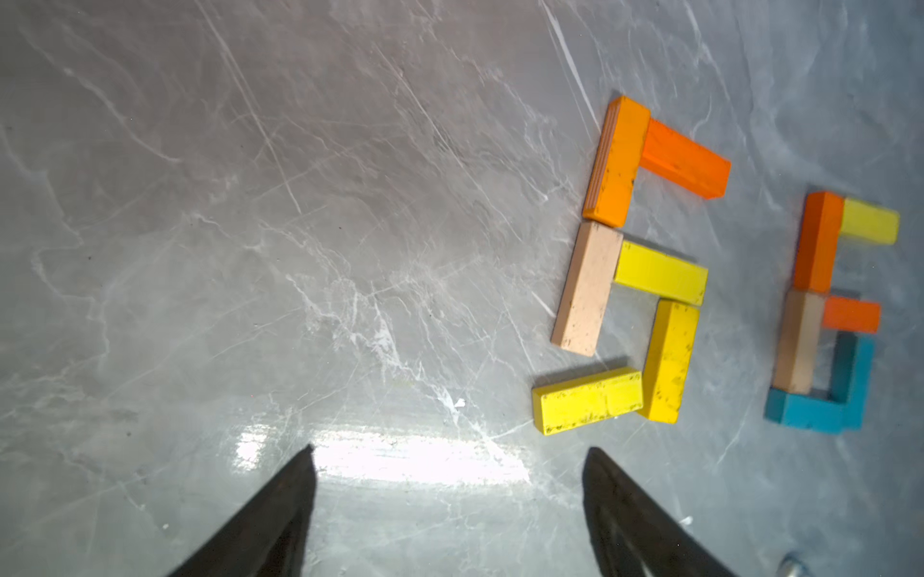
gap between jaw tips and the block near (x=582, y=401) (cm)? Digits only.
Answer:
17.5
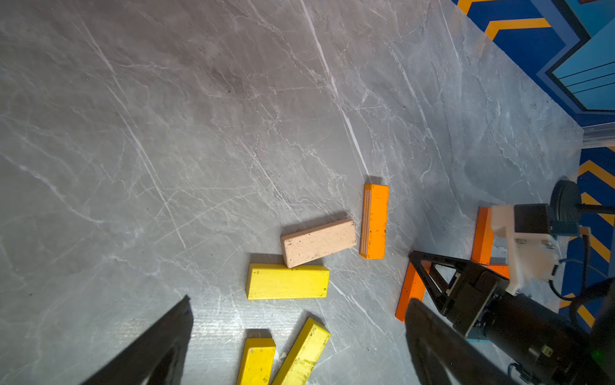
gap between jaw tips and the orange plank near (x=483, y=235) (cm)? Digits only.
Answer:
41.0
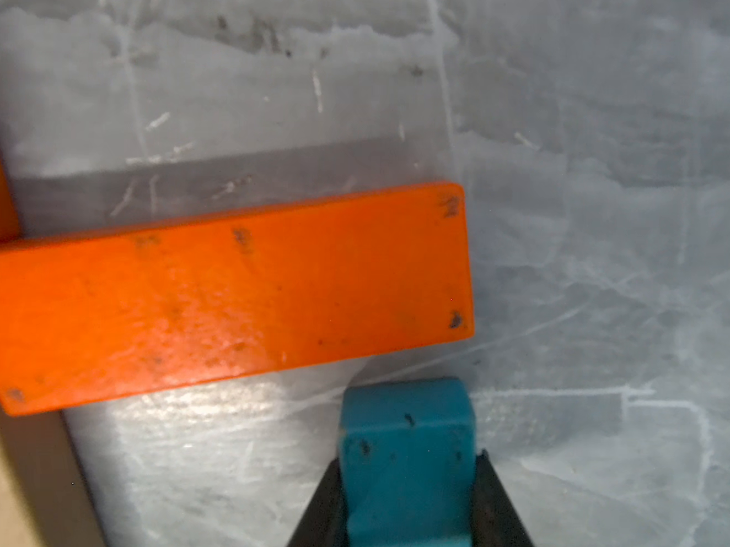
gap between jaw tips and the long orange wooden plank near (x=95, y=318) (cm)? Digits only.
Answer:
7.7
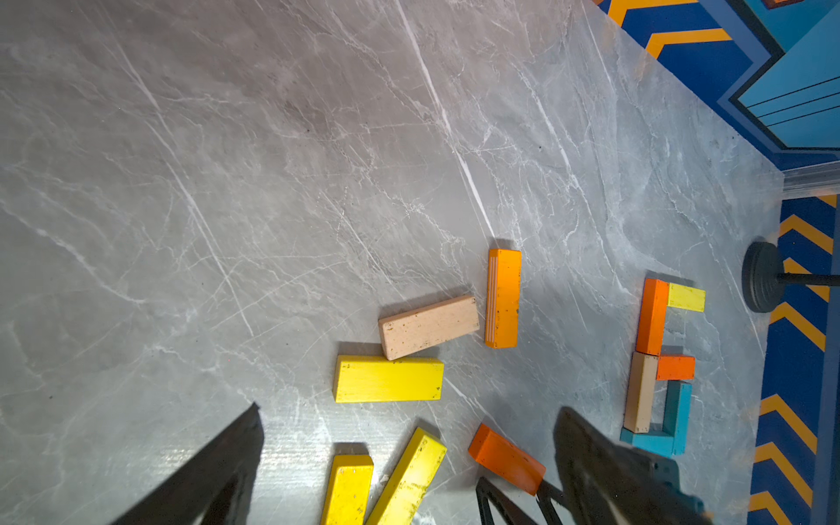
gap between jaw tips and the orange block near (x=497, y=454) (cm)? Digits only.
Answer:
23.1
